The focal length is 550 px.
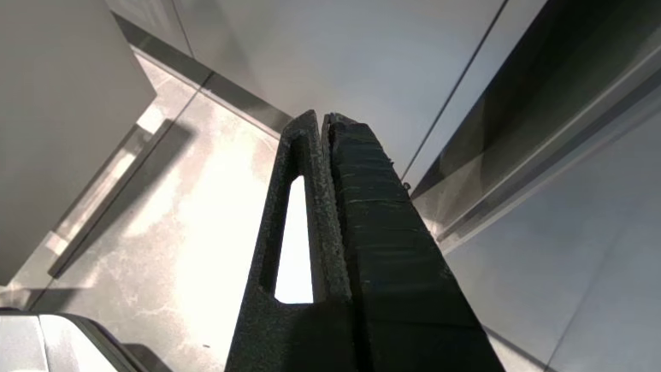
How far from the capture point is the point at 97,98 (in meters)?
0.604

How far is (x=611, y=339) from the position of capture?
55.1 cm

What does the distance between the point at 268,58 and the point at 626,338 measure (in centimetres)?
44.3

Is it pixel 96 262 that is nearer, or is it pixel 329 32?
pixel 329 32

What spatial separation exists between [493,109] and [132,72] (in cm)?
43.0

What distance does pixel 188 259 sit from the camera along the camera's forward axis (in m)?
0.773

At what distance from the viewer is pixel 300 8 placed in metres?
0.463

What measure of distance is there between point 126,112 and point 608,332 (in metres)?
0.591

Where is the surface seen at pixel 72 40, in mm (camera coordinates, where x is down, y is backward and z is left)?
(-140, -502, 250)

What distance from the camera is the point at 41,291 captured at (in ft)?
2.473

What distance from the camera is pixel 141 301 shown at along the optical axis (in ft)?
2.485

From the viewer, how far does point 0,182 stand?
52.4cm

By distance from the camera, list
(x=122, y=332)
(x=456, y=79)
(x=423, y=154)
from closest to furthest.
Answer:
(x=456, y=79)
(x=423, y=154)
(x=122, y=332)

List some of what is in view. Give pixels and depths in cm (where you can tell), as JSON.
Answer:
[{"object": "dark recessed strip", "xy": [595, 64]}, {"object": "pale marbled tile floor", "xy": [177, 252], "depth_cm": 77.5}]

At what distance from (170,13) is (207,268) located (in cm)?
35.0

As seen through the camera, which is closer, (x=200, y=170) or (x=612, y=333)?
(x=612, y=333)

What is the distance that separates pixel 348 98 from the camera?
1.842 feet

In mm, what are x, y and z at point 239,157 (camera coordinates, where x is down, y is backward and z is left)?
(-42, -814, 138)
